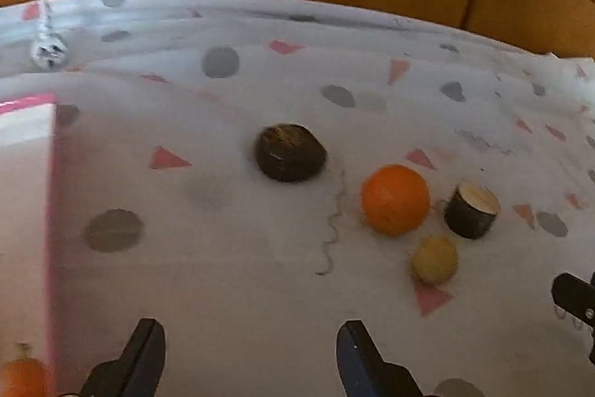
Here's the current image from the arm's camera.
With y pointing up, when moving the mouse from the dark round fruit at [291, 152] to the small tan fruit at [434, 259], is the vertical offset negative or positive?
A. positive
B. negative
B
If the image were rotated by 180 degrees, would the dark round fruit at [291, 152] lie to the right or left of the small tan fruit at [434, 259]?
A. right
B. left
A
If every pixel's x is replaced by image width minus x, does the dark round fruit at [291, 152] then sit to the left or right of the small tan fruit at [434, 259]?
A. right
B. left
A
